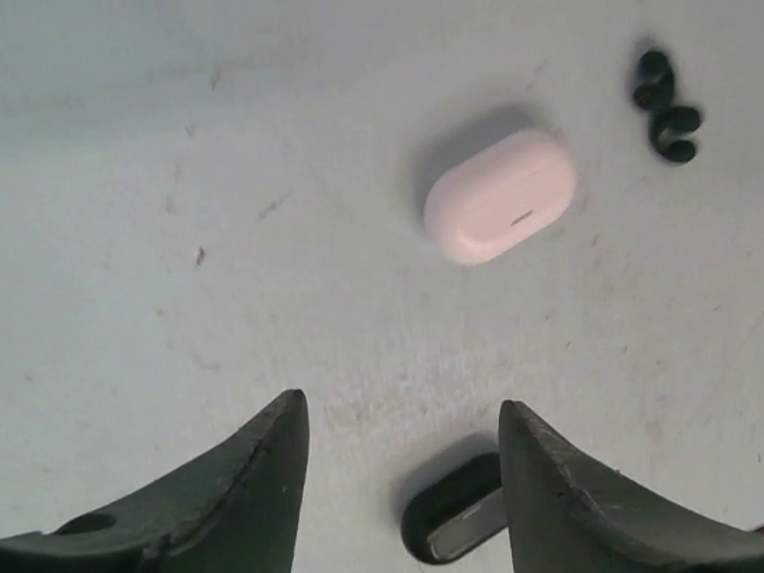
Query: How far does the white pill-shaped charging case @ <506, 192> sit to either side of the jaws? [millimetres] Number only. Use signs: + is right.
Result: 40
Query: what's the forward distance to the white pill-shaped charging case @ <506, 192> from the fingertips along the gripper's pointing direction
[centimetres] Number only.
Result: 11.3
